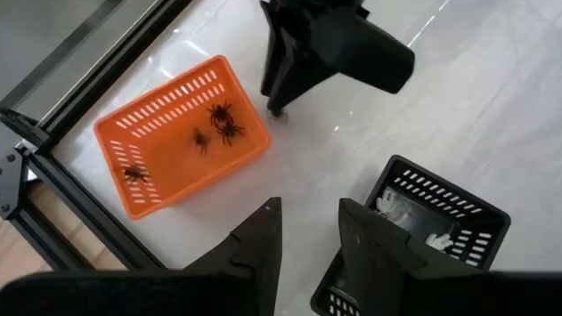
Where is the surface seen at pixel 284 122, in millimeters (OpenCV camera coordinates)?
(4, -41, 334)

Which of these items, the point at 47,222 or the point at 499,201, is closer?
the point at 499,201

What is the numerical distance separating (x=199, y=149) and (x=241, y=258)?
284 millimetres

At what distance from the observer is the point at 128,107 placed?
0.29m

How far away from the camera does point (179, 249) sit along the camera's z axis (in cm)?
31.5

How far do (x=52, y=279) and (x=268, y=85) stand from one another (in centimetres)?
24.4

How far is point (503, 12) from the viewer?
1.100ft

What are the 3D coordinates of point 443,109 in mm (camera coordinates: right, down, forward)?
(182, -55, 318)

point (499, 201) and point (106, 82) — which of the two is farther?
point (106, 82)

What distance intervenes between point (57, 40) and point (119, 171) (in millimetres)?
1721

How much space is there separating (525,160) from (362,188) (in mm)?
173

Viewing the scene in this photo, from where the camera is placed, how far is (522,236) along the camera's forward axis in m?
0.28

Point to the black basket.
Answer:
(416,229)

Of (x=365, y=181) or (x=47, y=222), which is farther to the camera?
(x=47, y=222)

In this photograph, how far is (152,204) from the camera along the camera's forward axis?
0.997 feet

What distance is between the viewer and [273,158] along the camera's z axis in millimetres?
326

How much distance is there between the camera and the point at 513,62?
0.32 m

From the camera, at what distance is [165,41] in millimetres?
373
